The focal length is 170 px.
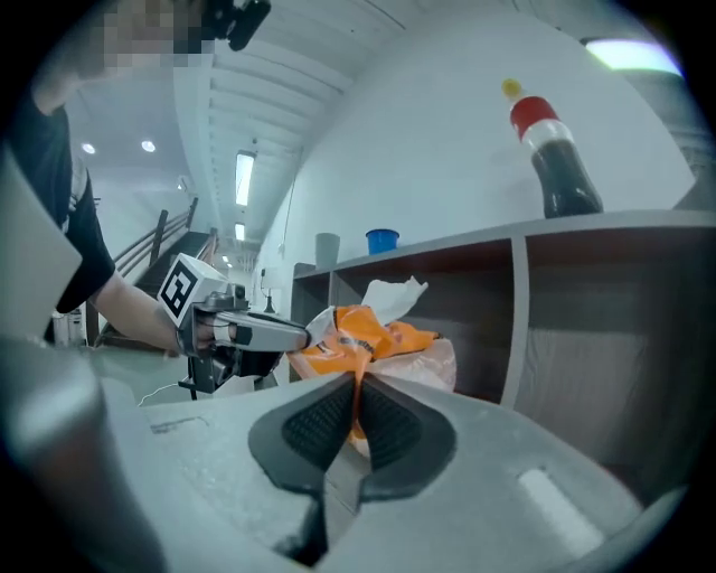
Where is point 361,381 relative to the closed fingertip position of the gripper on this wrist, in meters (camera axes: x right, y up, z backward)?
(0.008, -0.006, 0.009)

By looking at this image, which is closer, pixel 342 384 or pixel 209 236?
pixel 342 384

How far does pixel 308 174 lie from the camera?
1157 millimetres

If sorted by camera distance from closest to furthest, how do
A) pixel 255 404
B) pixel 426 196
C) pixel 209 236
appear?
pixel 255 404 → pixel 426 196 → pixel 209 236

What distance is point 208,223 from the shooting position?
290.9cm

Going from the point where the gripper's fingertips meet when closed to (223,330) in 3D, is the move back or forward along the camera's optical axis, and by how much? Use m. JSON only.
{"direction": "forward", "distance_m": 0.044}

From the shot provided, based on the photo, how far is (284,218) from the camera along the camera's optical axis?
1.653 metres

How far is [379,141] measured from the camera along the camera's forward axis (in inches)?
18.48

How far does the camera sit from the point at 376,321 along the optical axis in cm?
11.9

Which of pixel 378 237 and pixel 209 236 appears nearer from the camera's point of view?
pixel 378 237

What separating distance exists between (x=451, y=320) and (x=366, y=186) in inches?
18.81

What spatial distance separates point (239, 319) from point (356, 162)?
0.684 meters

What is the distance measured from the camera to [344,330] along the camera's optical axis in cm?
12.2

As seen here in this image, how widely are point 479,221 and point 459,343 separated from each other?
0.207 metres

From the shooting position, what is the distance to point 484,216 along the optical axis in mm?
228

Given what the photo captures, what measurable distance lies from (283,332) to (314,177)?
1154 mm

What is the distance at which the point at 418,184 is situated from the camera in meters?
0.341

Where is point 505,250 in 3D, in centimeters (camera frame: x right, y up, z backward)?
(14.4, 3.6, -13.5)

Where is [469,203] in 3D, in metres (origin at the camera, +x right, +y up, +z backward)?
(0.194, 0.149, -0.250)

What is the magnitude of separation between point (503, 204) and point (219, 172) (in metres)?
3.198

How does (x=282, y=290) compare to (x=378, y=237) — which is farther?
(x=282, y=290)

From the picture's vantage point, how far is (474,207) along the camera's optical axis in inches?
9.54

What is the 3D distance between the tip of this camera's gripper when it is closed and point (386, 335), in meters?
0.033

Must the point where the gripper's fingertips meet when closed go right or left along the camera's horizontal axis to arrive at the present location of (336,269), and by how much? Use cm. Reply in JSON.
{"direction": "left", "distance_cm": 4.1}

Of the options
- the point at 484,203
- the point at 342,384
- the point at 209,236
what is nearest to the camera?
the point at 342,384

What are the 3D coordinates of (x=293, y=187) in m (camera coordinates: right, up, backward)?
(-0.687, 1.037, -1.542)

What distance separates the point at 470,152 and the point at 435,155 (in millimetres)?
85
